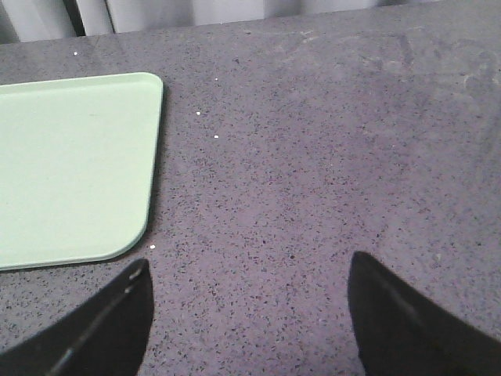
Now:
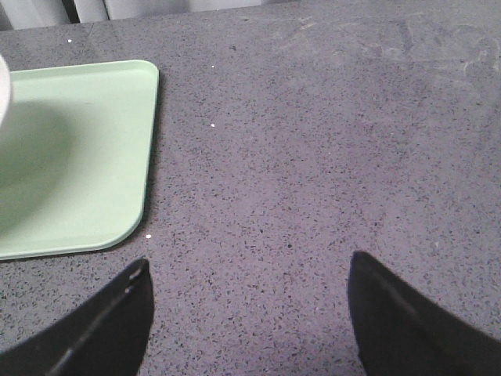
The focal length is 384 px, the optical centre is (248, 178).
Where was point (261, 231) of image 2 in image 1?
[263, 242]
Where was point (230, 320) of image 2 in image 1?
[233, 331]
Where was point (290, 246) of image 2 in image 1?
[292, 257]
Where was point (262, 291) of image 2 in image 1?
[265, 302]
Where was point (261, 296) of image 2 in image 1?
[264, 307]
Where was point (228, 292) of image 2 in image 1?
[231, 303]
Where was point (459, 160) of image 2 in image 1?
[460, 172]
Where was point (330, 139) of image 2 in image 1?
[332, 151]
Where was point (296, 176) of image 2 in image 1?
[298, 187]
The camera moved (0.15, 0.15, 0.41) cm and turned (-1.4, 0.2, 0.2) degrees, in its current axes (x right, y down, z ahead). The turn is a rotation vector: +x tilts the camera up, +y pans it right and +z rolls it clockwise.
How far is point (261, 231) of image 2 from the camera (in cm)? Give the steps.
Same point in image 1: (263, 242)
Lens distortion: small
Corrected for the turn = (263, 242) rotated by (1.4, -0.2, -0.2) degrees = (262, 232)
Shift in x = 262 - 261 = 1 px, too small to triangulate
Estimated depth ≈ 32.0 cm
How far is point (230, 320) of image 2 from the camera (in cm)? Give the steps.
Same point in image 1: (233, 331)
Lens distortion: small
Corrected for the turn = (233, 331) rotated by (1.4, -0.2, -0.2) degrees = (232, 320)
Shift in x = 232 - 230 = 2 px, too small to triangulate
Estimated depth ≈ 27.4 cm
